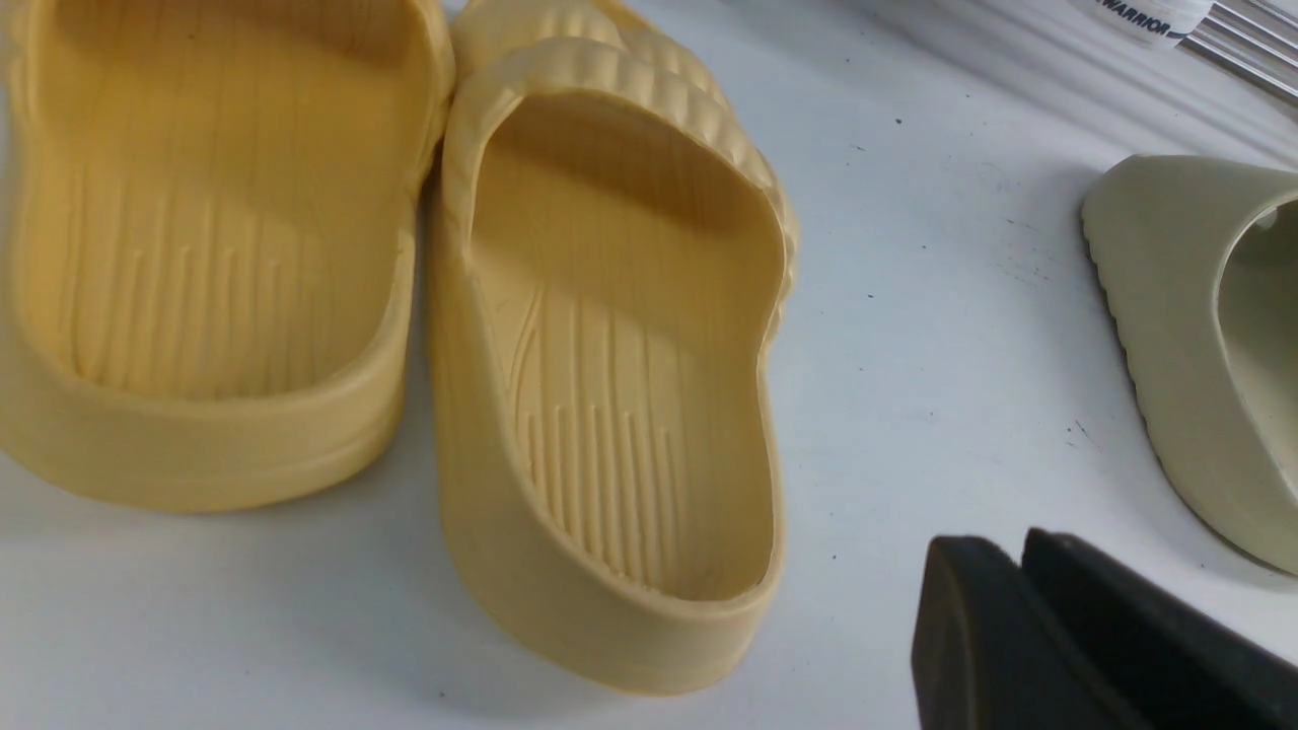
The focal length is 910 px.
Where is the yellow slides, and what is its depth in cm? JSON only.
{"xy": [609, 356], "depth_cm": 24.0}
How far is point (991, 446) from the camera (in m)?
0.308
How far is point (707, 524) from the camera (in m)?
0.217
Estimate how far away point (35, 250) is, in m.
0.177
